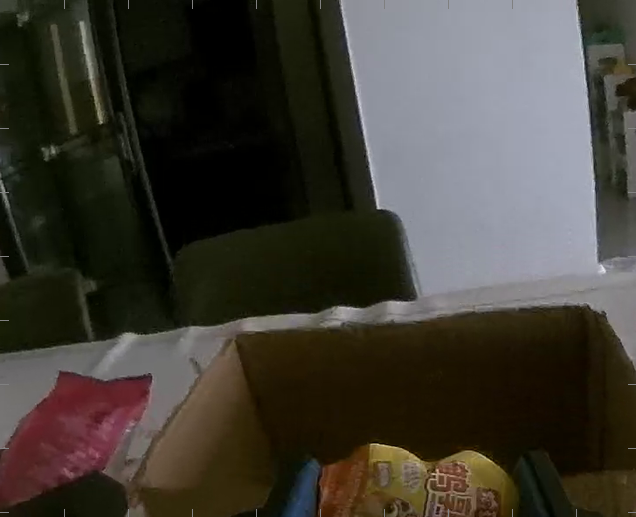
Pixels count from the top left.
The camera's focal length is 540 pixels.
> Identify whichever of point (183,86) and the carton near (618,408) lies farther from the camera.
point (183,86)
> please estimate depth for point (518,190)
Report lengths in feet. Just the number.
4.5
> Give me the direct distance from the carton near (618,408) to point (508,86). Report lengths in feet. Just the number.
4.0
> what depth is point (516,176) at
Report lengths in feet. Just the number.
4.4
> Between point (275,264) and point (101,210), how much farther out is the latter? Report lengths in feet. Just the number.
3.3
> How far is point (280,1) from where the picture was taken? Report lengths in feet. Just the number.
4.8
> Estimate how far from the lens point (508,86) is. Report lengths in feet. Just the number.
4.2
